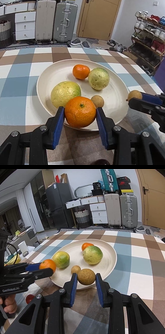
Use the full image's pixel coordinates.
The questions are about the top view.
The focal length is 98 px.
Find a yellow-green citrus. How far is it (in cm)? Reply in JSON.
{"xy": [65, 94], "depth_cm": 16.3}
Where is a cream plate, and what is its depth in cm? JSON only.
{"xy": [51, 76], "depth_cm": 24.9}
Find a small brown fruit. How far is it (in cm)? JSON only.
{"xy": [97, 101], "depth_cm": 19.4}
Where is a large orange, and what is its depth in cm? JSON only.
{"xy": [80, 112], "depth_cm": 11.9}
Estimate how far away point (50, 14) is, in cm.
139.9
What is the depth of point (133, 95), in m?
0.161
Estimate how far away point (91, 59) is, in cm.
39.4
